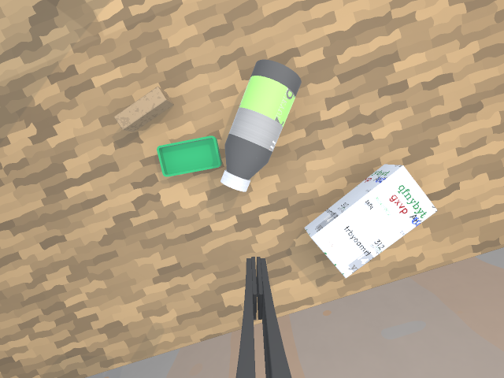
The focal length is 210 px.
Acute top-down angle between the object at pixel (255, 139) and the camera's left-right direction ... 68 deg
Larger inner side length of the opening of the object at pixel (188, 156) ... 6.4 cm
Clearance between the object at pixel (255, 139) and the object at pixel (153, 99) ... 7.4 cm
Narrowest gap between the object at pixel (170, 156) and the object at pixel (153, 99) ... 3.1 cm
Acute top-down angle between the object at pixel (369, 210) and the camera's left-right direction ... 41 deg
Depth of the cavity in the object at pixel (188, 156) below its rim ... 0.8 cm
